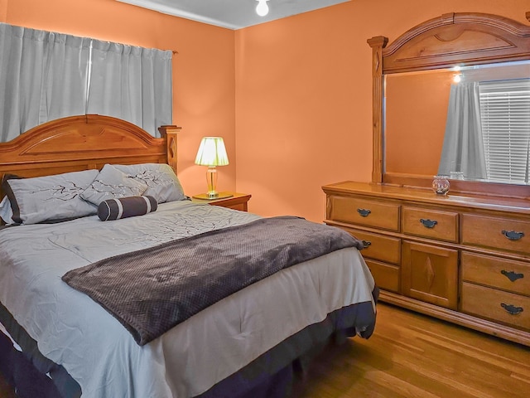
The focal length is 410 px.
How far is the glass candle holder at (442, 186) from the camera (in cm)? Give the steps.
Edge pixels: (441, 176), (441, 194)
Actual size: about 13.9 cm
Apparent size = 194 - 176 = 18 px
Depth = focal length * actual size / apparent size = 410 * 13.9 / 18 = 316.6 cm
